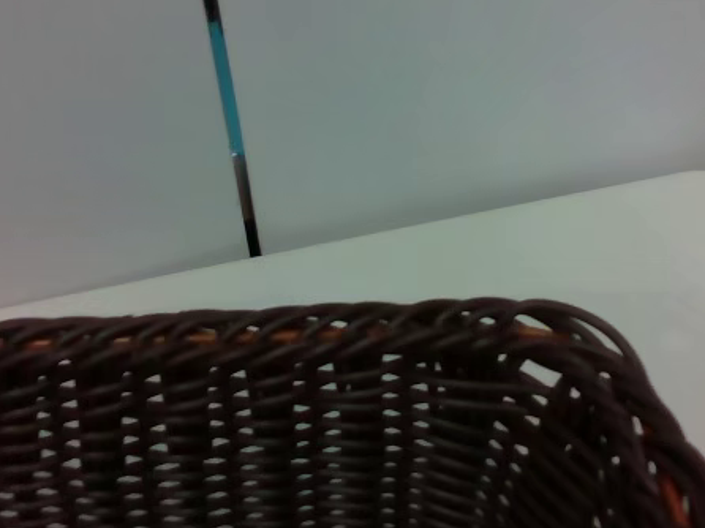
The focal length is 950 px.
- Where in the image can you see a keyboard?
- Not in this picture
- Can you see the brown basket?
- Yes
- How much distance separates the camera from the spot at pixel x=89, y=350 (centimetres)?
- 33.6 centimetres
